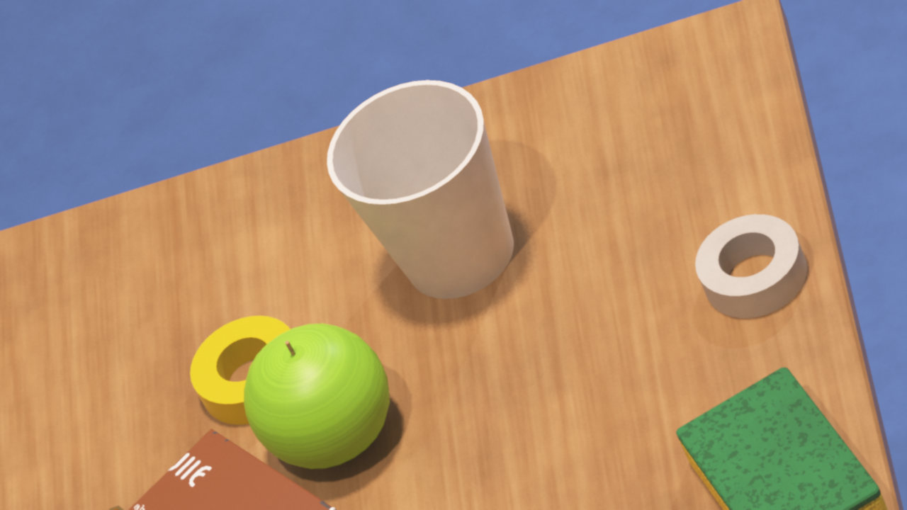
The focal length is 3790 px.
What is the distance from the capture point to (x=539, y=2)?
359.5cm

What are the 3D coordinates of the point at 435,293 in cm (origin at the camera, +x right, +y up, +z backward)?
(-1.0, -2.2, -212.8)

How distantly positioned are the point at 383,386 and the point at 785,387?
0.734 ft

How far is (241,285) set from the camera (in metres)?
2.189

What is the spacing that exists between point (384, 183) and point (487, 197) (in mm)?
76

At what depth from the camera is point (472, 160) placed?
2058 millimetres

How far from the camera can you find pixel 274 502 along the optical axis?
1654 millimetres

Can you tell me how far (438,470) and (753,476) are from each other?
194mm

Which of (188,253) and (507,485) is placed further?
(188,253)

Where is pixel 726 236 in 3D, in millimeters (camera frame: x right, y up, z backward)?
(149, 10, -2066)

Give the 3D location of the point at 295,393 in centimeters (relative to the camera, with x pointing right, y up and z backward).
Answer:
(-8.5, -7.4, -202.4)

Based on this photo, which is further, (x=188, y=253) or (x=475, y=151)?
(x=188, y=253)

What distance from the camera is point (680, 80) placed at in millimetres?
2184

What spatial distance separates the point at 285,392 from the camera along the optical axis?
202.6 cm

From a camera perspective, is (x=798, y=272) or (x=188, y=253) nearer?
(x=798, y=272)

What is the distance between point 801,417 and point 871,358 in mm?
1232

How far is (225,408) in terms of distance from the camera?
2.108 m

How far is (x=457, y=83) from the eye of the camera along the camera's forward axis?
11.675 ft

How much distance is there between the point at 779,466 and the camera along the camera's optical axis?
76.34 inches

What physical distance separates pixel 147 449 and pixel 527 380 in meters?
0.224

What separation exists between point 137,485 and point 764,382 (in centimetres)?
36.9
